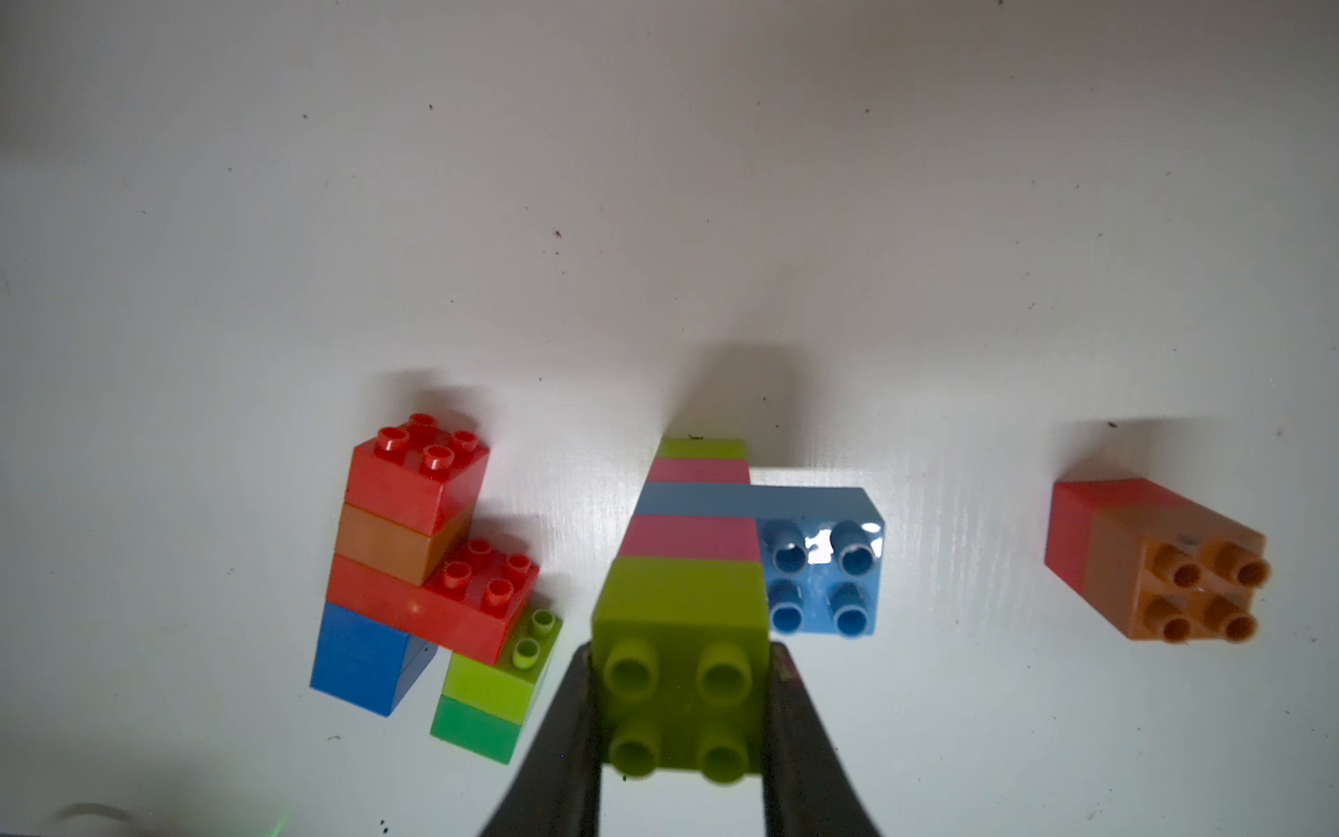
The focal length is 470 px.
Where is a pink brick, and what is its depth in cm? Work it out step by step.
Position in the image: (713, 538)
Endpoints: (625, 535), (758, 540)
Size in pixels = √((758 - 625)² + (540 - 535)²) = 133 px
Actual size ≈ 3.0 cm
Depth = focal length · actual size / size in pixels = 470 · 3.0 / 133 = 10.6 cm
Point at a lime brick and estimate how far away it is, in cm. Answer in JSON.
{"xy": [681, 652], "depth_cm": 8.0}
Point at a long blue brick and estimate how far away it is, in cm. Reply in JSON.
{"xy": [820, 527], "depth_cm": 12.0}
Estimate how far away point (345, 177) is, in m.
0.153
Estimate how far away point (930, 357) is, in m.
0.157
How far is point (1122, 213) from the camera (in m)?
0.145
